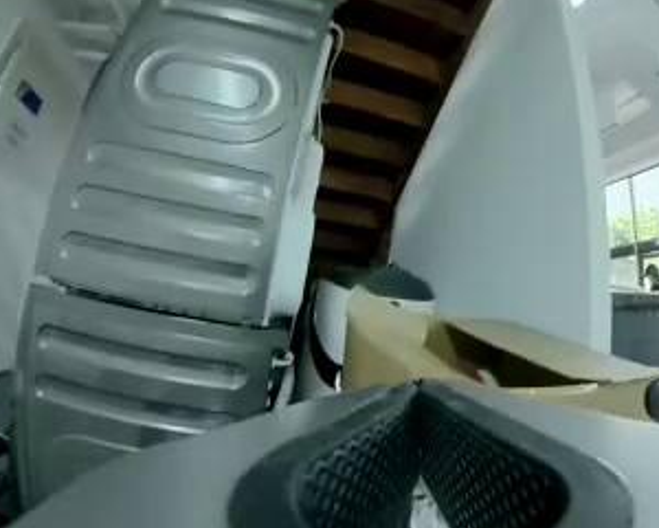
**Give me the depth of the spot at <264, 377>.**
63.4 centimetres

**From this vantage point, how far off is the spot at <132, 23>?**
63.5 centimetres

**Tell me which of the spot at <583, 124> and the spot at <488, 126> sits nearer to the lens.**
the spot at <583, 124>

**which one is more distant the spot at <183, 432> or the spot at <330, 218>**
the spot at <330, 218>

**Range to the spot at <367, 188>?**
207.6 centimetres

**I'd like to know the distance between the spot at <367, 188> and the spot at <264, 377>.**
164.3 centimetres

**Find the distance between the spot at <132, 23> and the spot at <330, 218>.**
168.6 centimetres

